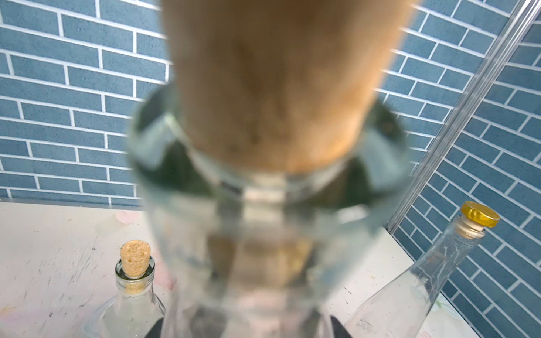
Operator: does the point at column 17, row 122 exceed 20 cm in distance from the camera
Answer yes or no.
Robot: yes
Operator: Length of the straight line joining the point at column 17, row 122 and the point at column 536, row 304? Roughly is fine.
Robot: ~113 cm
Operator: what depth is the point at column 138, row 211 at
Roughly is fine.
Robot: ~58 cm
Operator: Can you tell if the point at column 536, row 304 is more than 120 cm away from the camera? Answer yes or no.
Robot: no
Operator: the point at column 534, row 159 vs the point at column 421, row 150, which is further away
Robot: the point at column 421, row 150
Operator: What is the distance between the point at column 114, row 218 and the point at column 6, row 132, measured point to point? Roughly is fine.
Robot: ~27 cm
Operator: Estimate the camera's range to the point at column 6, row 132. Roughly is fine.
Robot: ~47 cm
